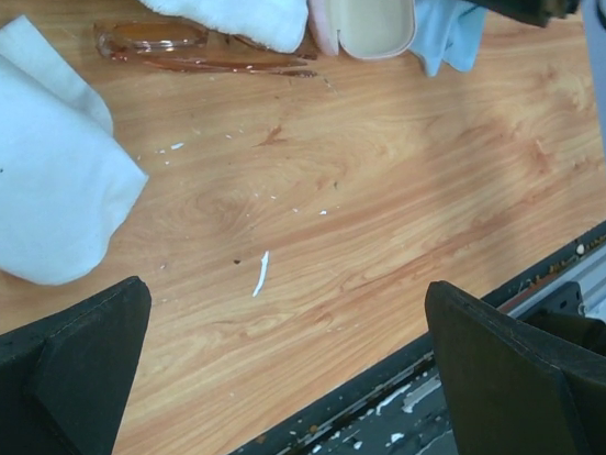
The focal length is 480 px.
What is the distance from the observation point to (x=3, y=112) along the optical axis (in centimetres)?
22.0

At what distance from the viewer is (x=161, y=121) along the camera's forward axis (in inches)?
11.95

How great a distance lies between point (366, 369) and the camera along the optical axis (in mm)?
400

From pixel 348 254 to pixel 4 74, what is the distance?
0.264m

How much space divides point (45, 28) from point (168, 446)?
265 millimetres

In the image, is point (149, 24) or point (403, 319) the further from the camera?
point (403, 319)

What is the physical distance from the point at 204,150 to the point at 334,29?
0.467 feet

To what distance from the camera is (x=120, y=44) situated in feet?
0.928

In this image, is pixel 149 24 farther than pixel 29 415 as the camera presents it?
Yes

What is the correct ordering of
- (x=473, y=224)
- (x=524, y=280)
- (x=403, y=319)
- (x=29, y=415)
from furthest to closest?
(x=524, y=280) > (x=473, y=224) > (x=403, y=319) > (x=29, y=415)

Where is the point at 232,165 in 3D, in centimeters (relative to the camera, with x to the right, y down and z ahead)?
(-5.0, -4.3, 33.1)

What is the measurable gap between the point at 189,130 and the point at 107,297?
212mm

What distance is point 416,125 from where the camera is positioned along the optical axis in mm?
438

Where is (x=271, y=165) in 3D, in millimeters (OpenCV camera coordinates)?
(-23, -46, 350)

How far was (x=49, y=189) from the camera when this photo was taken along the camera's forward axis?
9.29 inches

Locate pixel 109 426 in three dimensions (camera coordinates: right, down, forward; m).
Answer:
(-0.048, 0.050, 0.116)

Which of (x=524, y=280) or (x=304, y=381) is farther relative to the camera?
(x=524, y=280)

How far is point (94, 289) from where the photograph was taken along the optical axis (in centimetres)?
27.9

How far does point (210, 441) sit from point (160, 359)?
0.225 ft

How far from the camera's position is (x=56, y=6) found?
268 mm

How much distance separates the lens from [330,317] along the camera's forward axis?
378 mm

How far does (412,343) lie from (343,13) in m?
0.291

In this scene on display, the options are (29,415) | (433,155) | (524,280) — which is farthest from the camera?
(524,280)
